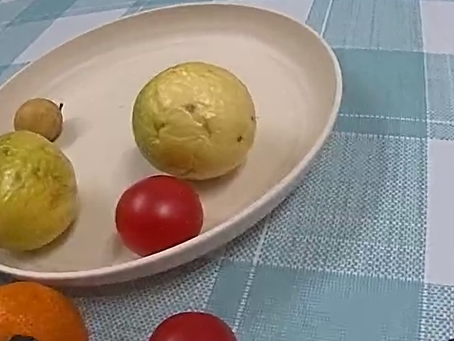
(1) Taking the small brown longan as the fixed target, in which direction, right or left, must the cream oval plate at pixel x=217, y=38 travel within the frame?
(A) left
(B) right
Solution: A
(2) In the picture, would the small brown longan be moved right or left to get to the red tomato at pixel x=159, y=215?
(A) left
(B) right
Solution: B
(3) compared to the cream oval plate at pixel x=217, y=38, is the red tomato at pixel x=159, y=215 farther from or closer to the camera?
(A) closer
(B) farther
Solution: A
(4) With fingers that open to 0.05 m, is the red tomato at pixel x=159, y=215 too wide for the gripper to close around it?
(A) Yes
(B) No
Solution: B
